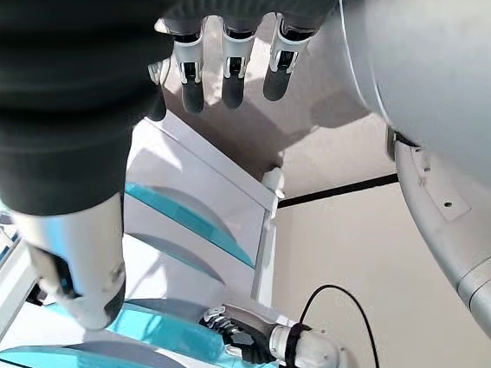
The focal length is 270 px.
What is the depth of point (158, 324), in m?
0.515
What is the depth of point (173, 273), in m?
0.574
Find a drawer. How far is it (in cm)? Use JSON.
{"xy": [146, 224], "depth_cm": 57.2}
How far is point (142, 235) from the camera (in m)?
0.559
